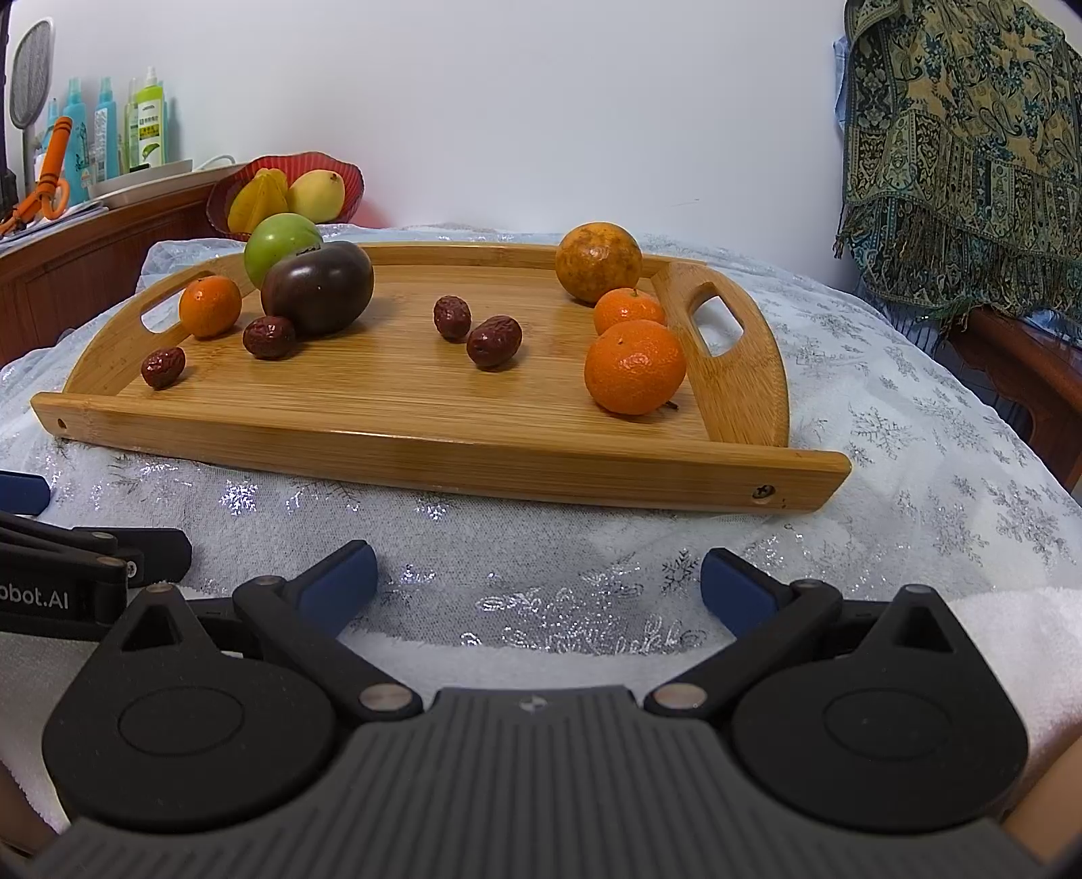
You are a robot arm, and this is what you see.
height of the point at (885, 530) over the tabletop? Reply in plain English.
Relative to the tabletop, the height of the point at (885, 530) is 0.000 meters.
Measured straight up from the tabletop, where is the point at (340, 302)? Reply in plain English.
Relative to the tabletop, the height of the point at (340, 302) is 0.033 meters.
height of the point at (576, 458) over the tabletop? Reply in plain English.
The point at (576, 458) is 0.026 meters above the tabletop.
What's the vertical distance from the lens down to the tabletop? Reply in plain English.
The lens's height over the tabletop is 0.119 meters.
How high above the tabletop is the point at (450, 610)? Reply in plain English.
Measured up from the tabletop, the point at (450, 610) is at 0.000 meters.
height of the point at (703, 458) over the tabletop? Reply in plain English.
Measured up from the tabletop, the point at (703, 458) is at 0.029 meters.
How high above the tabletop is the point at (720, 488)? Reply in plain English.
Measured up from the tabletop, the point at (720, 488) is at 0.018 meters.
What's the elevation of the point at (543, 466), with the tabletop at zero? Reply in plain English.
Relative to the tabletop, the height of the point at (543, 466) is 0.022 meters.
